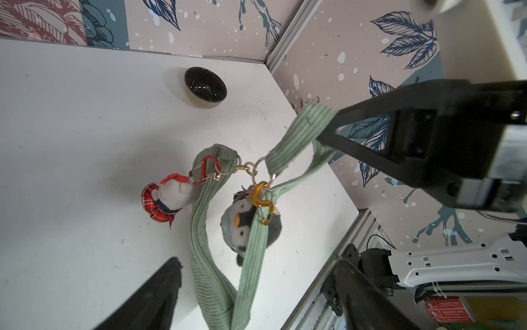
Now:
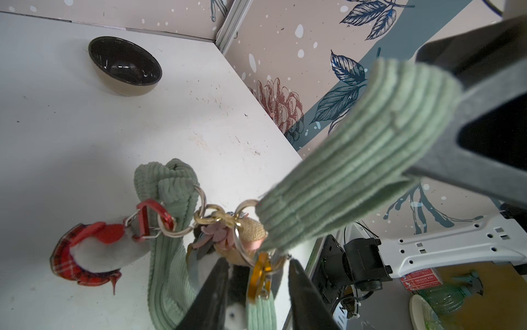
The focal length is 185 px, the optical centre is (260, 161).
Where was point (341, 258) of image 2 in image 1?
[357, 265]
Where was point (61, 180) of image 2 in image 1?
[163, 162]
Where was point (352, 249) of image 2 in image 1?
[366, 257]
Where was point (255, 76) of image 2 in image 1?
[297, 93]
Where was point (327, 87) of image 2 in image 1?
hidden
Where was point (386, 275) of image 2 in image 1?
[393, 283]
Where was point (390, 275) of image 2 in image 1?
[398, 283]
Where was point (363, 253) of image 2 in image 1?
[376, 262]
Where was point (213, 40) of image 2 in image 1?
[264, 61]
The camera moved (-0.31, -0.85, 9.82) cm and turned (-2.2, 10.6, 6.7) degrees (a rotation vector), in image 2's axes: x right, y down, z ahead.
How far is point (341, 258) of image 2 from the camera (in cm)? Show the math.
In image 1: (357, 265)
Lens distortion: small, but non-square pixels can throw off triangulation
Depth: about 43.5 cm
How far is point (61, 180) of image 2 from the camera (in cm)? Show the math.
In image 1: (163, 162)
Lens distortion: small
With the camera's turn undone = (163, 162) rotated by (2.2, -10.6, -6.7) degrees = (115, 169)
Disparity in x = 115 - 61 = 54 px
Pixels from centre = 115 - 260 = -145 px
Depth = (focal length * move right - pixels from centre * move ahead) / disparity = (185 * (-0.31) - (-145) * 9.82) / 54 = (-57.35 - (-1423.9)) / 54 = 1366.55 / 54 = 25.3 cm
